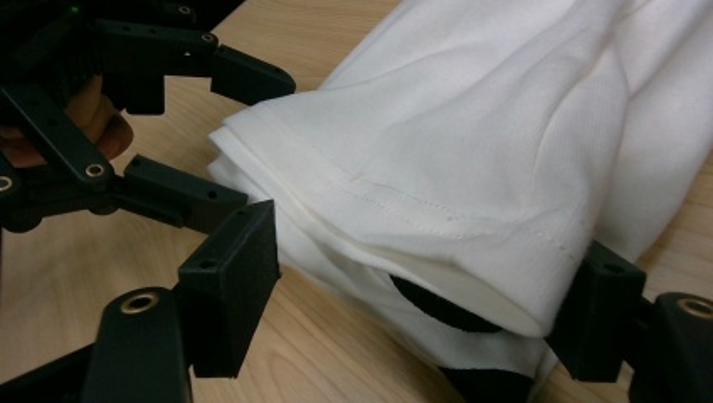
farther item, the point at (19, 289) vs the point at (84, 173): the point at (19, 289)
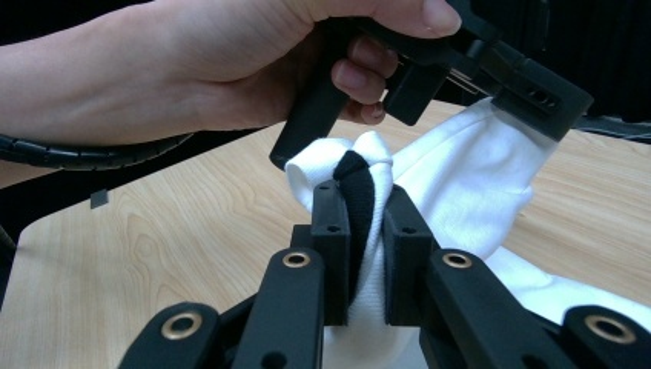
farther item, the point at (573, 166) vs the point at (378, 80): the point at (573, 166)
